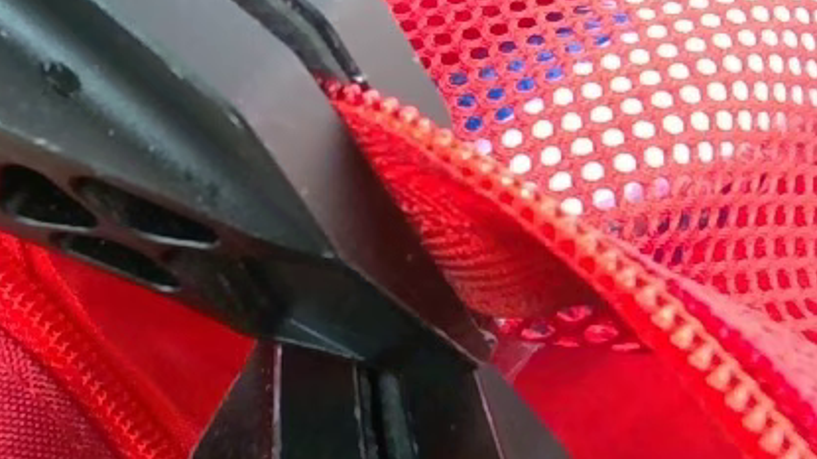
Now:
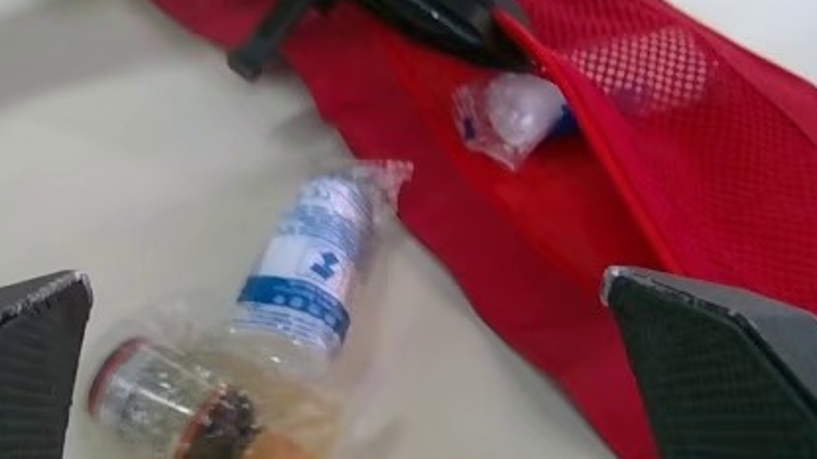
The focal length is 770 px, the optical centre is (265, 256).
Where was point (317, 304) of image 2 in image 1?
out of view
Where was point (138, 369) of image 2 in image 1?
out of view
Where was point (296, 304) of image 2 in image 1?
out of view
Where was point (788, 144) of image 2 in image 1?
out of view
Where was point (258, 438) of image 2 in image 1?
out of view
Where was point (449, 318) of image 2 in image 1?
out of view
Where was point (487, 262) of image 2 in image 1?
out of view
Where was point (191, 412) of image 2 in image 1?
out of view
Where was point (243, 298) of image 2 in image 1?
out of view
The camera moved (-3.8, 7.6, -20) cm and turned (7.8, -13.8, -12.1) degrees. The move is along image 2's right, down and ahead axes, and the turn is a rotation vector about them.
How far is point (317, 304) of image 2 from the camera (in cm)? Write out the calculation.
In image 1: out of view, so can't triangulate
Depth by eye ≈ 22.5 cm
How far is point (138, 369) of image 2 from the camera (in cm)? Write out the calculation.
In image 1: out of view, so can't triangulate
Depth by eye ≈ 21.3 cm
